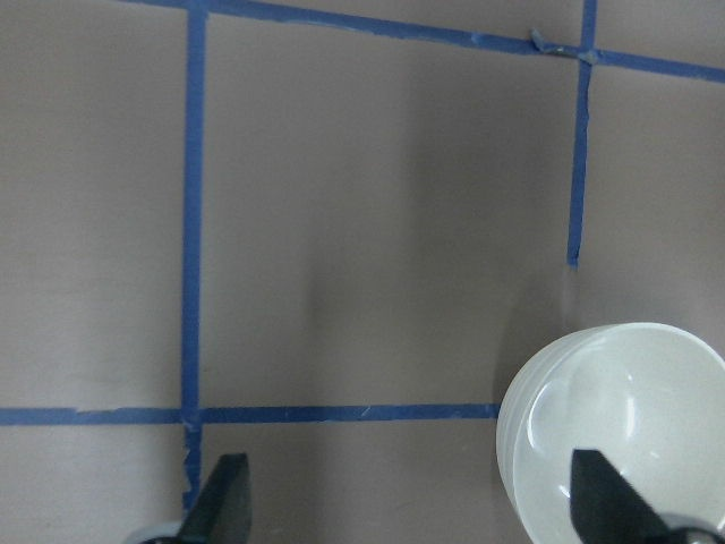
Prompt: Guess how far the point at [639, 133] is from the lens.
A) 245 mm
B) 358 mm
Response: B

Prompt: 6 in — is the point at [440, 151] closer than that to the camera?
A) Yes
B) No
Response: B

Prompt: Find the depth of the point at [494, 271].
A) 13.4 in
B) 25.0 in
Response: A

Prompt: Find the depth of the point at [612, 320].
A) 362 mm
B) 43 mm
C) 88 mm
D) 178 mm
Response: A

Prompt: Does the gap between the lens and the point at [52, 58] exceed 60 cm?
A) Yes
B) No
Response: B

